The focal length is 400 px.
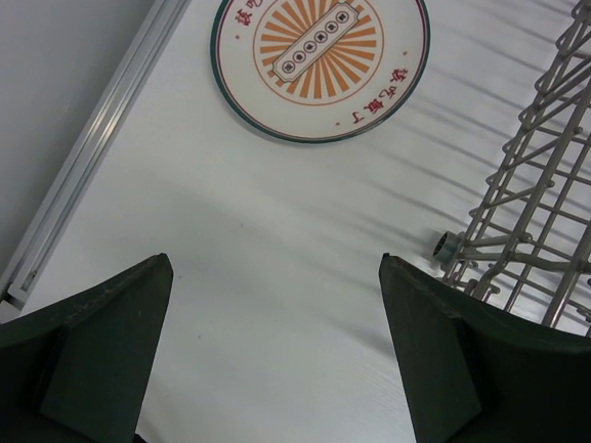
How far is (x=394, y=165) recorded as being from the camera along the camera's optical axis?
36.2 cm

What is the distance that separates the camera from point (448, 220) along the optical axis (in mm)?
351

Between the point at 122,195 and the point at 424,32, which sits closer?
the point at 424,32

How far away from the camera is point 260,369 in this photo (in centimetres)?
35.4

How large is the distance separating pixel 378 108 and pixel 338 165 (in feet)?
0.200

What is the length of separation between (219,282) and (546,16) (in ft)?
1.261

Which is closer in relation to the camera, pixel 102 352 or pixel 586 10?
pixel 102 352

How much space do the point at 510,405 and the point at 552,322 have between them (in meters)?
0.106

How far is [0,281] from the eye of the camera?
443mm

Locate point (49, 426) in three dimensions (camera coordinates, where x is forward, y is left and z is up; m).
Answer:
(0.077, 0.047, -0.039)

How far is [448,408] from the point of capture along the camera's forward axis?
0.091m

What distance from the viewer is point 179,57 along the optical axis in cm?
40.0

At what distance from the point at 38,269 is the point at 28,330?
397 mm

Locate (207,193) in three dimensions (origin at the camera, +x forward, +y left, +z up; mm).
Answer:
(380, 84, 26)

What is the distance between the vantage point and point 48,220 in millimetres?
425

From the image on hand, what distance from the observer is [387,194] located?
35.9cm

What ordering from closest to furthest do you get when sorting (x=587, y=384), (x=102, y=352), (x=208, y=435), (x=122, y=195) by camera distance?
(x=587, y=384)
(x=102, y=352)
(x=208, y=435)
(x=122, y=195)

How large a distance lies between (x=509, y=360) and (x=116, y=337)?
0.298 feet

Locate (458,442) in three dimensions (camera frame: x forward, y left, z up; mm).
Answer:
(86, -35, -47)

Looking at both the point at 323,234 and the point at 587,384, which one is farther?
the point at 323,234

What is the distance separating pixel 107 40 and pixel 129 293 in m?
0.463

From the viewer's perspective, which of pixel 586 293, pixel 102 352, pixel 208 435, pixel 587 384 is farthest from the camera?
pixel 208 435

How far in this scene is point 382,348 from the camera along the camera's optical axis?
0.345m
